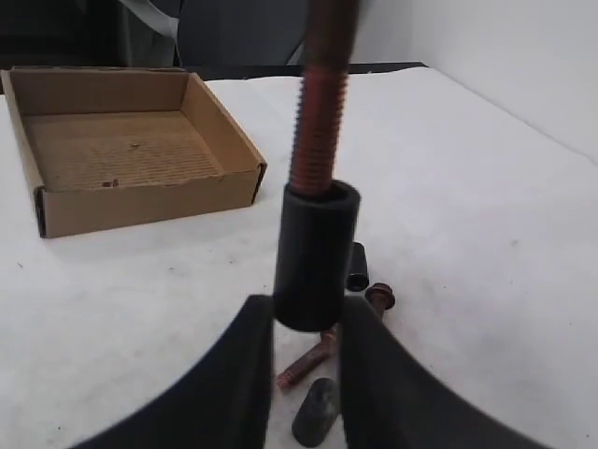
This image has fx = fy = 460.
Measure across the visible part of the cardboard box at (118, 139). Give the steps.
Actual size ≈ 15.6 cm
Edges: (21, 155), (235, 122)
Apparent size = √((235 - 21)² + (155 - 122)²) = 217 px
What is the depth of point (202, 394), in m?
0.07
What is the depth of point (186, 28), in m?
1.08
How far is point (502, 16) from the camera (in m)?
0.69
